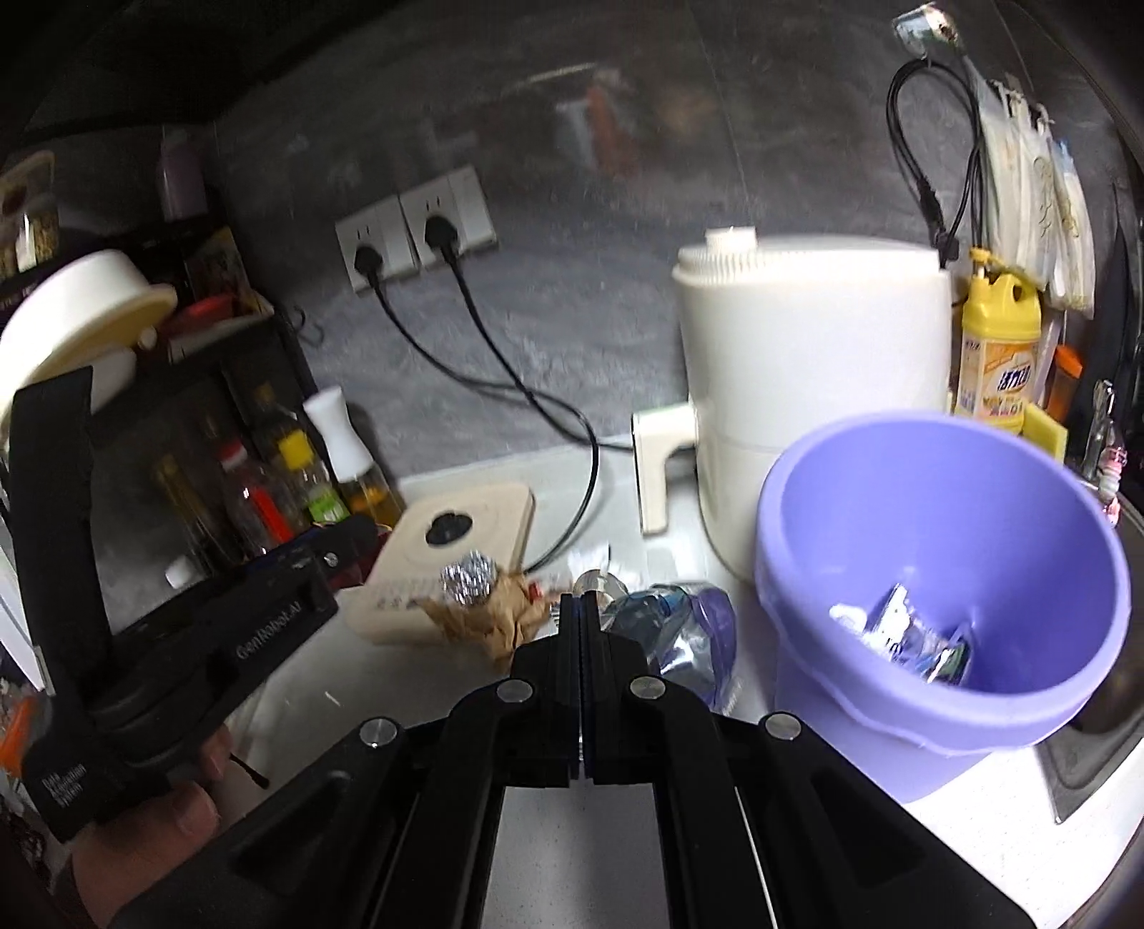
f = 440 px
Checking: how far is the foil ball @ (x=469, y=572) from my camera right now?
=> About 346 mm from the camera.
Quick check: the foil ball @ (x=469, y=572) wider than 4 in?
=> no
